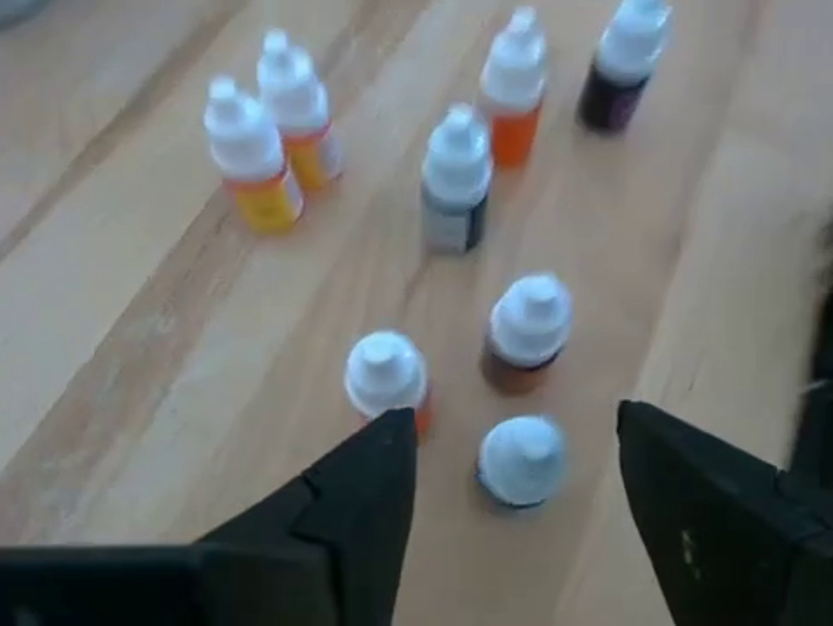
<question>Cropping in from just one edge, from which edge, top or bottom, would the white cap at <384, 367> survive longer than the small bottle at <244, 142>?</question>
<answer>top</answer>
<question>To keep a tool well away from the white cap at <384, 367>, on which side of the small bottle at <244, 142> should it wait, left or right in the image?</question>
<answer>left</answer>
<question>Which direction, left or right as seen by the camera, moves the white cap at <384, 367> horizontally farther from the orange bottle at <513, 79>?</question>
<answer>left</answer>
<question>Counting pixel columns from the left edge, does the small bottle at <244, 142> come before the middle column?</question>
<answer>yes</answer>
